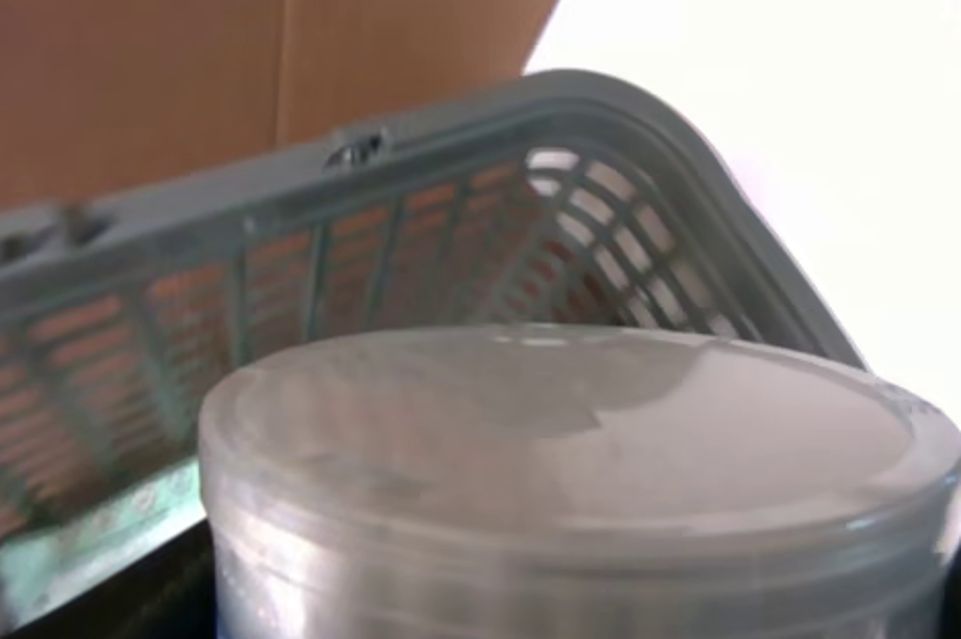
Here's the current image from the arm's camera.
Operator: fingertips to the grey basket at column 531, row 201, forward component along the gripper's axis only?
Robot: 28.8 centimeters.
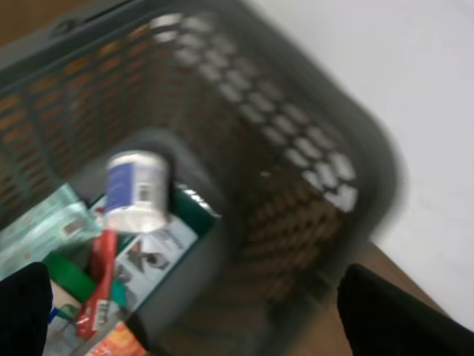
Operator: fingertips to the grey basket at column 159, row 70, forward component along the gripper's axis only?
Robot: 37.0 centimeters.
